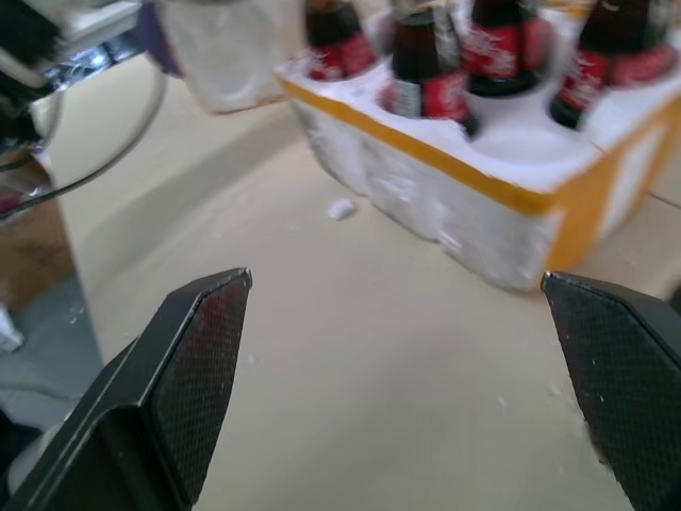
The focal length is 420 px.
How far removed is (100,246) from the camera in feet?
1.349

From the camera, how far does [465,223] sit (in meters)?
0.251

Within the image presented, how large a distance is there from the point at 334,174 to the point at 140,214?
0.210 metres

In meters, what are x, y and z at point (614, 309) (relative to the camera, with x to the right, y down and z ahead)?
(0.050, 0.010, 0.075)

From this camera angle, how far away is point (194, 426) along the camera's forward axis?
68 mm

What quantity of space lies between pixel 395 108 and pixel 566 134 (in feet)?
0.347

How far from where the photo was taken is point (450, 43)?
0.819 feet

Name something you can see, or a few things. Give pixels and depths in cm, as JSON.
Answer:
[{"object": "crate", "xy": [501, 181], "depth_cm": 20.2}]

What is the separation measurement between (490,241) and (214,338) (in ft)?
0.654

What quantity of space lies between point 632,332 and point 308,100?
0.291 metres

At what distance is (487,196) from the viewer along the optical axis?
0.713ft

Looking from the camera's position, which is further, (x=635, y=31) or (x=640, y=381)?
(x=635, y=31)

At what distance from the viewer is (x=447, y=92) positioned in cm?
25.8

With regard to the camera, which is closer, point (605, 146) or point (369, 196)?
point (605, 146)

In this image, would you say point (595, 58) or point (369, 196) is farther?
point (369, 196)

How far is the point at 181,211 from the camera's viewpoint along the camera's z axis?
1.368 ft

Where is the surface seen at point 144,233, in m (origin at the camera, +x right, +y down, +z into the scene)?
(-0.186, -0.021, 0.408)

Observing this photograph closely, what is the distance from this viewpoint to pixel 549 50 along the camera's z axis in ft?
0.938
